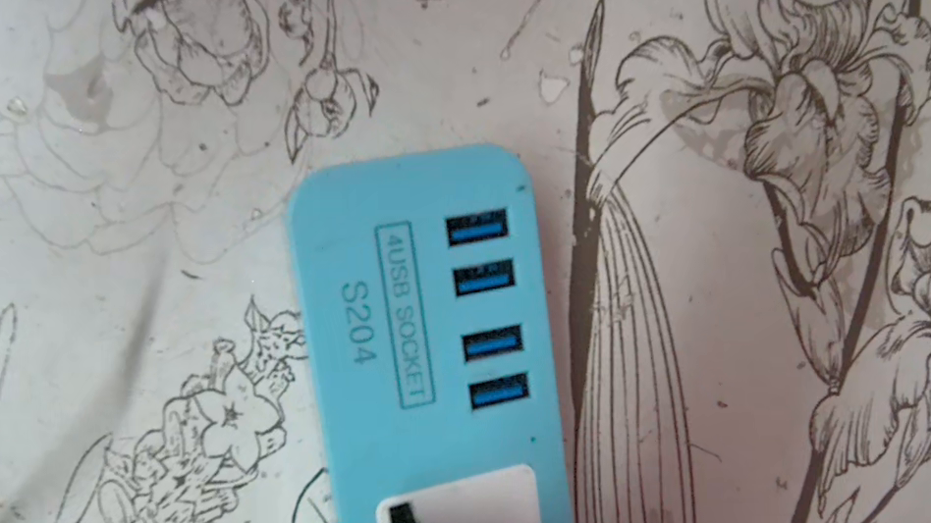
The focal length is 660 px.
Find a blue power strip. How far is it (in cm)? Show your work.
Position in the image: (410, 233)
Endpoints: (328, 459), (562, 430)
Size in pixels = sqrt((562 - 328)**2 + (459 - 430)**2) = 236 px
Actual size ~ 4.8 cm
Distance = focal length * actual size / size in pixels = 660 * 4.8 / 236 = 13.4 cm
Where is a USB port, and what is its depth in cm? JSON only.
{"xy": [488, 274], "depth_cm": 13.1}
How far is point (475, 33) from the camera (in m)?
0.155
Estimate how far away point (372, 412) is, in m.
0.128
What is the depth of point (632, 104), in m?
0.166
